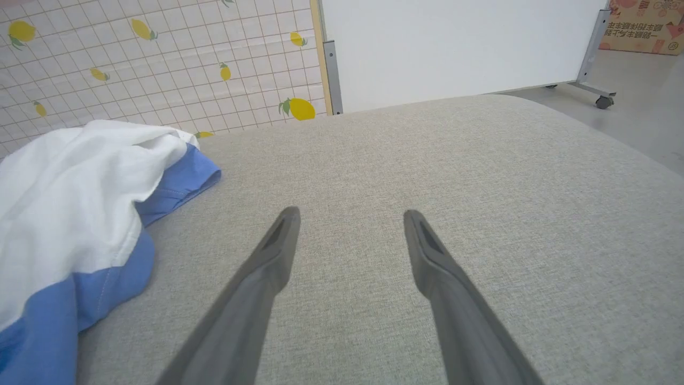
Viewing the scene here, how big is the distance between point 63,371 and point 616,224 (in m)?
0.385

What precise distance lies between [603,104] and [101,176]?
1563 mm

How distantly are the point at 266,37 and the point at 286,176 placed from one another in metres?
0.670

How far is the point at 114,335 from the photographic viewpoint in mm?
161

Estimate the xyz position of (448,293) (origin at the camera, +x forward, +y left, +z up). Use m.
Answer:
(0.070, -0.028, -0.027)

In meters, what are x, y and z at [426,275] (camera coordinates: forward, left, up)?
(0.082, -0.026, -0.026)

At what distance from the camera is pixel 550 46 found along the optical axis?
108.8cm

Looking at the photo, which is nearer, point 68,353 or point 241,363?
point 241,363

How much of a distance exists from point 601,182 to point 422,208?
18.1cm

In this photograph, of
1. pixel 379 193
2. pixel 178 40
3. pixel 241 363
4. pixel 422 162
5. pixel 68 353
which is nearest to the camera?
pixel 241 363

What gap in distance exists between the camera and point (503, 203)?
0.228m

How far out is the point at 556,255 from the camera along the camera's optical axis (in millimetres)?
186

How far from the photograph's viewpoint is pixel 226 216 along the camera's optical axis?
235 mm

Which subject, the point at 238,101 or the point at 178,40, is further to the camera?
the point at 238,101

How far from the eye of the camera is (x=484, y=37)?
1.030 m

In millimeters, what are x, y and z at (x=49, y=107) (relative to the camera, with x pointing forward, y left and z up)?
(768, 910, 263)

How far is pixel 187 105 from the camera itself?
2.752 feet

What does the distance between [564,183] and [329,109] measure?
2.537ft

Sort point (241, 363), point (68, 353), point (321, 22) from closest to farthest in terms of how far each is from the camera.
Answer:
point (241, 363), point (68, 353), point (321, 22)

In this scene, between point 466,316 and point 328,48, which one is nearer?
point 466,316

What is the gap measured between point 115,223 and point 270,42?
0.748 meters

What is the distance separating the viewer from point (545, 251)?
189 millimetres

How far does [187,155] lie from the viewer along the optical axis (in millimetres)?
263
